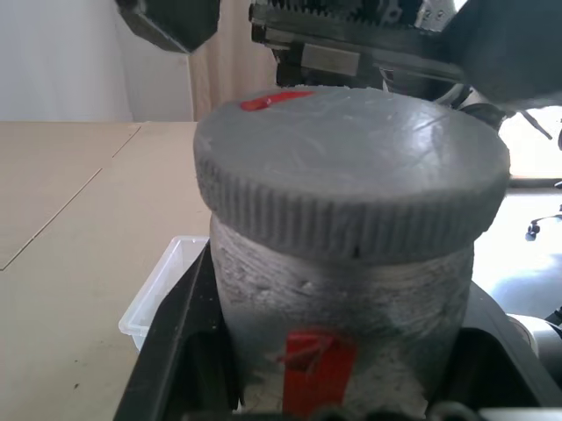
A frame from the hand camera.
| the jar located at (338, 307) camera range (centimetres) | 5.6 |
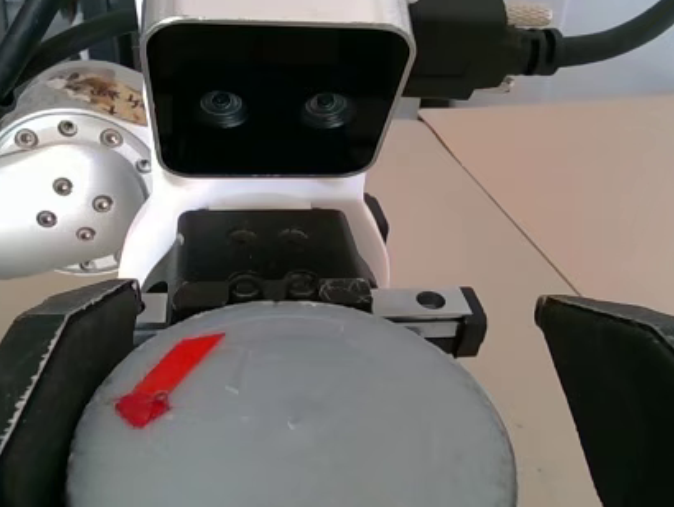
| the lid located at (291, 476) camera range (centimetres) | 6.8 |
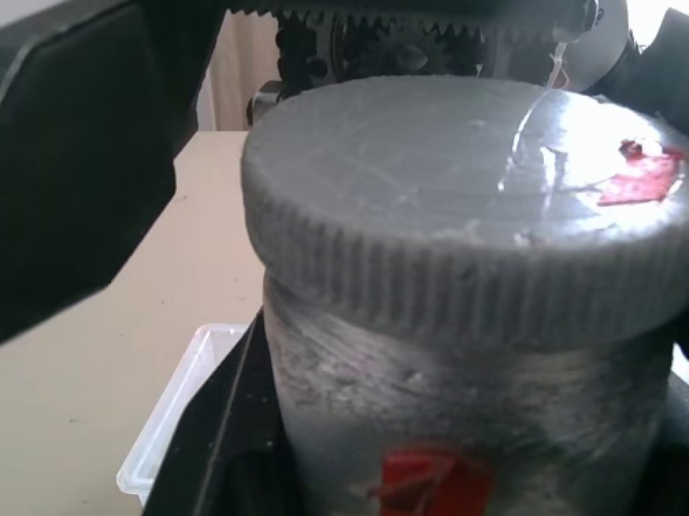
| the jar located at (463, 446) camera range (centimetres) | 5.4 |
